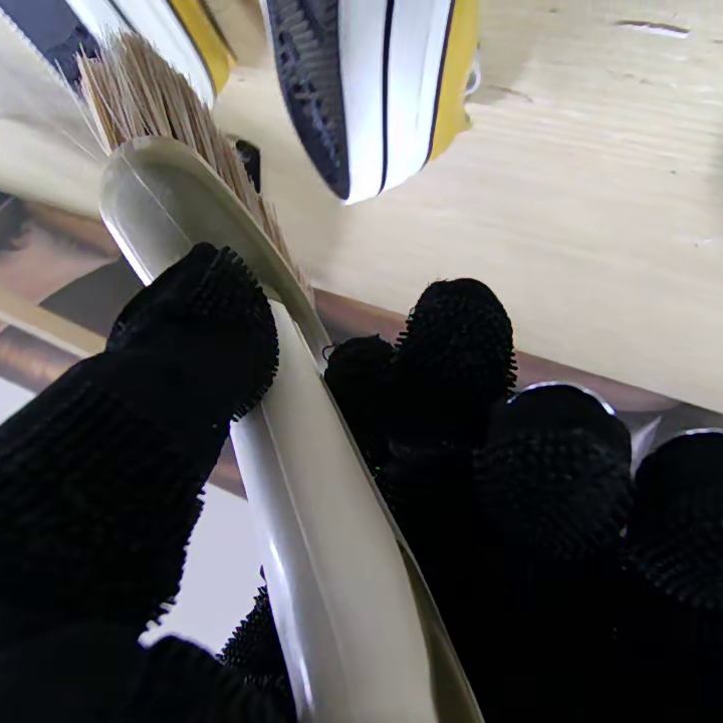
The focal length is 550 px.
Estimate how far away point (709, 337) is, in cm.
32.0
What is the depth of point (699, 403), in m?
0.400
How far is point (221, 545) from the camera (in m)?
0.492
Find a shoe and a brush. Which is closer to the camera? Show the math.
Shoe: pixel (374, 56), depth ≈ 14.5 cm
Brush: pixel (374, 669), depth ≈ 7.4 cm
Compare the depths: 7.4 < 14.5
Closer: brush
